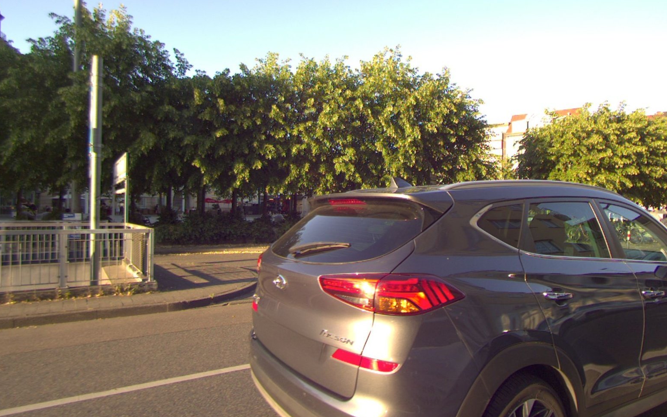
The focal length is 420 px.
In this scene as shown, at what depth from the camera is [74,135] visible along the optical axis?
14910mm

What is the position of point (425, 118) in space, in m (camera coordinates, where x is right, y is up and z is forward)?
(4.01, 3.79, 18.37)

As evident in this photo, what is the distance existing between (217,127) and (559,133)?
17.8 m

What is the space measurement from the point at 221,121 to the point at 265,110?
173 cm

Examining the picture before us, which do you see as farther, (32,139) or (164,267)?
(32,139)

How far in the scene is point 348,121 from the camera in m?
17.1

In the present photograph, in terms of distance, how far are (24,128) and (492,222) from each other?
53.8 feet

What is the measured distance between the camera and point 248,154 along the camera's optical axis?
16.3 meters

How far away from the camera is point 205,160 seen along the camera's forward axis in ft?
51.7

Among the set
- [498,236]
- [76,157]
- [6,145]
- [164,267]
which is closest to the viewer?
[498,236]

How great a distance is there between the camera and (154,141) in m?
15.5

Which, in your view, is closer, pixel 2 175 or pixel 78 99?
pixel 78 99

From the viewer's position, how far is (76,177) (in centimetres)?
1477

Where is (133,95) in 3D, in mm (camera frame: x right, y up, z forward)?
(-6937, 3766, 14665)

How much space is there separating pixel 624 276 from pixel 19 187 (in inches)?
810

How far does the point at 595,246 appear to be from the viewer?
2.52 meters

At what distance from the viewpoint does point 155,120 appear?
15.7m

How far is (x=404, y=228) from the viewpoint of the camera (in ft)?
6.37

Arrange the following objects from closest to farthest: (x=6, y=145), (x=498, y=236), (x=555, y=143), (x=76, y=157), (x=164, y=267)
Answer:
(x=498, y=236)
(x=164, y=267)
(x=6, y=145)
(x=76, y=157)
(x=555, y=143)

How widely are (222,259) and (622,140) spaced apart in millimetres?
21319

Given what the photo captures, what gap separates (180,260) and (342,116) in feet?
30.6

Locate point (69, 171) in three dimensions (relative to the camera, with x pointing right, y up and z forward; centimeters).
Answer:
(-913, 122, 1466)
